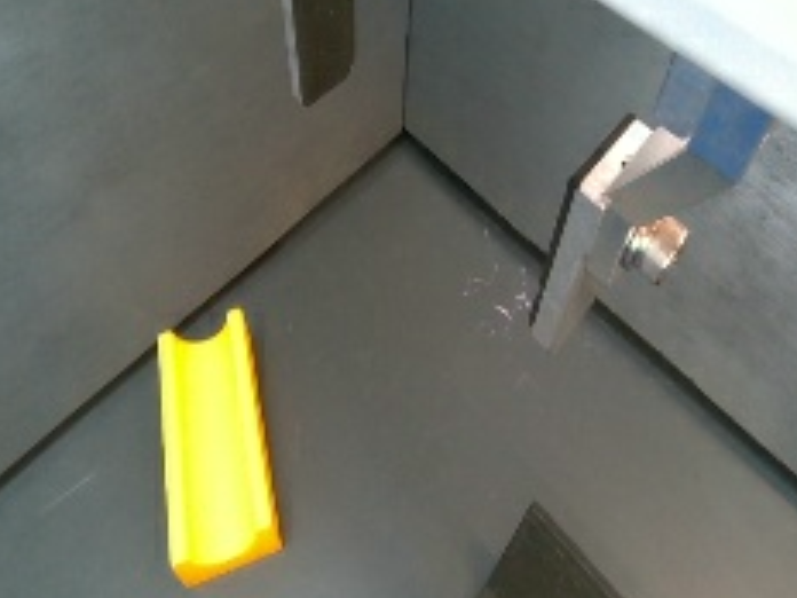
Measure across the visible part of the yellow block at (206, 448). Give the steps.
Actual span: about 5.1 cm
Opposite edges: (165, 455), (267, 440)
Apparent span = sqrt((267 - 165)^2 + (455 - 440)^2) = 103 px
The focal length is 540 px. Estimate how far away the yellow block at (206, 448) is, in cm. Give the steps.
Depth = focal length * actual span / apparent span = 540 * 5.1 / 103 = 26.7 cm
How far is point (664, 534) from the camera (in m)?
0.279
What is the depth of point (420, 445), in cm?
30.2
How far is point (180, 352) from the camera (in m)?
0.302
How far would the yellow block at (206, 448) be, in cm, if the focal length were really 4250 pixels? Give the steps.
Depth = focal length * actual span / apparent span = 4250 * 5.1 / 103 = 210.4 cm
